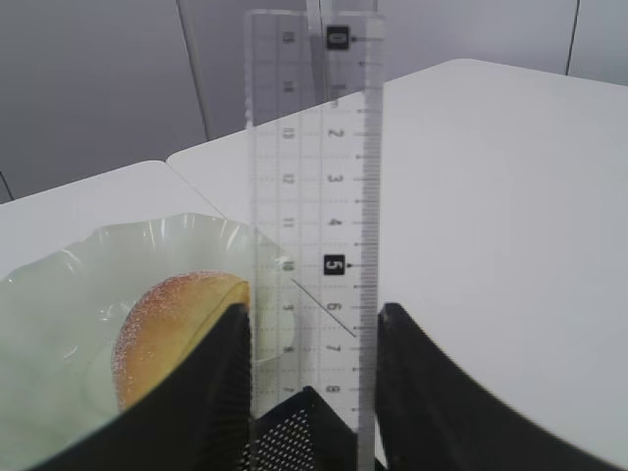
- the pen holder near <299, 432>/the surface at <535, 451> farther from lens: pen holder near <299, 432>
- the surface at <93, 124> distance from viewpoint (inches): 38.9
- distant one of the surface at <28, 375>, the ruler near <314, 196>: surface at <28, 375>
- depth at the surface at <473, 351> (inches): 12.8
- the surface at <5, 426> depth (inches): 10.3
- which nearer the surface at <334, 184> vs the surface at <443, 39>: surface at <334, 184>
